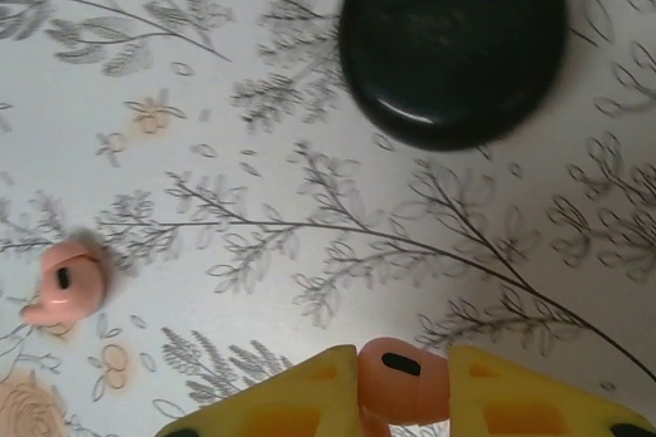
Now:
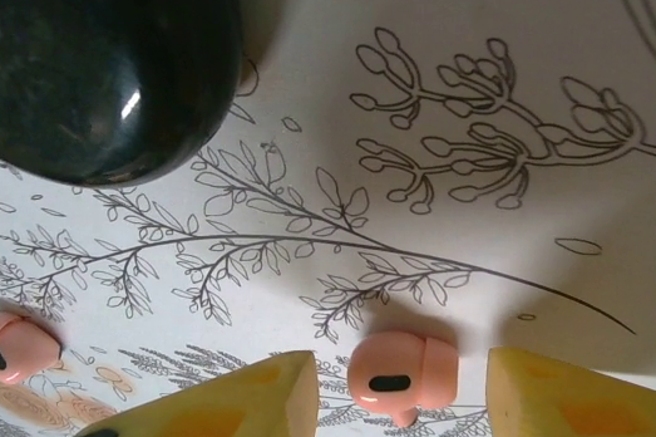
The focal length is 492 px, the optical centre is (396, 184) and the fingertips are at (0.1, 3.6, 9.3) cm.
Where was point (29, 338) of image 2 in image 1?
[95, 276]
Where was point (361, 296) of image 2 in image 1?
[476, 328]
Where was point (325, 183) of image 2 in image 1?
[511, 219]
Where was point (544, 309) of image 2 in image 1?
[625, 381]
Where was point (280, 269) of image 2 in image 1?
[421, 282]
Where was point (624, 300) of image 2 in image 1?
out of view
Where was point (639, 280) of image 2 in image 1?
out of view
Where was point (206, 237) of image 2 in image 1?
[376, 234]
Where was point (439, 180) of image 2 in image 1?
[597, 243]
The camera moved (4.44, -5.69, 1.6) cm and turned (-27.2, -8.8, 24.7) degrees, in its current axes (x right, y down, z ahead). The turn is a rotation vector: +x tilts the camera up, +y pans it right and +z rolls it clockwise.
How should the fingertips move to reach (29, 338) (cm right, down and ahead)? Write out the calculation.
Same point in image 1: (95, 276)
Lens distortion: small
Without the rotation = (95, 276) rotated by (27.2, 8.8, -24.7) degrees = (207, 140)
Parallax in y = 140 - 338 = -198 px
Pixels from centre = 140 - 184 = -44 px
Depth = (focal length · move down - pixels from centre · move ahead) / parallax = (492 · (-5.69) - (-44) · 1.6) / (-198) = (-2799.48 - (-70.4)) / (-198) = -2729.08 / (-198) = 13.8 cm
Right of the camera ≈ -10.5 cm
Down from the camera ≈ 4.4 cm
Offset = (right, down, depth) - fingertips = (-10.5, 4.4, 13.8) - (0.1, 3.6, 9.3) = (-10.6, 0.8, 4.5) cm
Would closing now pinch that exact spot? no
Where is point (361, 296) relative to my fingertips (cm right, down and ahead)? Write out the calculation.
Same point in image 1: (476, 328)
Lens distortion: small
Without the rotation = (476, 328) rotated by (27.2, 8.8, -24.7) degrees = (559, 31)
Parallax in y = 31 - 296 = -265 px
Pixels from centre = 31 - 184 = -153 px
Depth = (focal length · move down - pixels from centre · move ahead) / parallax = (492 · (-5.69) - (-153) · 1.6) / (-265) = (-2799.48 - (-244.8)) / (-265) = -2554.68 / (-265) = 9.6 cm
Right of the camera = (x - centre x) · depth / focal length = (361 - 396) · 9.6 / 492 = -0.7 cm
Down from the camera = (y - centre y) · depth / focal length = (296 - 184) · 9.6 / 492 = 2.2 cm
Offset = (right, down, depth) - fingertips = (-0.7, 2.2, 9.6) - (0.1, 3.6, 9.3) = (-0.8, -1.4, 0.3) cm
Would closing now pinch that exact spot? maybe
